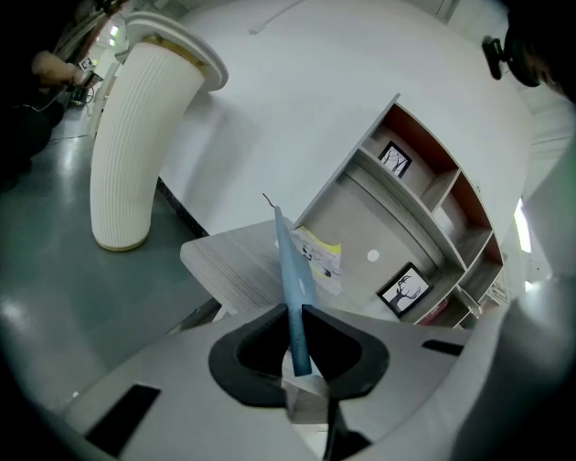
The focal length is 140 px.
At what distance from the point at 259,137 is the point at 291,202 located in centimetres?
32.5

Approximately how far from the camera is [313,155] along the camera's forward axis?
0.488m

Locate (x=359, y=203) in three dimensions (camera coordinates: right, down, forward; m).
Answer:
(0.267, -0.102, 0.473)

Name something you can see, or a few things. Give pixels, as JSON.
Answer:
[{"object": "blue book", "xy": [291, 272]}]

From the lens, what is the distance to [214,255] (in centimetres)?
17.2

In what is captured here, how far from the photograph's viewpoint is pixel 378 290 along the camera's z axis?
1.652ft

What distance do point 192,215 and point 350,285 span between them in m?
0.869

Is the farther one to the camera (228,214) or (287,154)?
(228,214)

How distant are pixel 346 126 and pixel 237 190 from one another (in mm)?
532

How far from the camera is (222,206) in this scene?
64.6 cm

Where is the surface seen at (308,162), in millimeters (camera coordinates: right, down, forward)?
(78, -264, 497)

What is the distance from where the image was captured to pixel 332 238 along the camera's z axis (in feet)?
1.724

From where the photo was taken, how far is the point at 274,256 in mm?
266

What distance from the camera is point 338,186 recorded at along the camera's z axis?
482 millimetres

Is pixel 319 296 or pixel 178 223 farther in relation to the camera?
pixel 178 223

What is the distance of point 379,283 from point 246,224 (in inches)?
25.50

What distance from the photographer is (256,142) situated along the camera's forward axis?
53.9 centimetres

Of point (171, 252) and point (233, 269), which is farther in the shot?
point (171, 252)
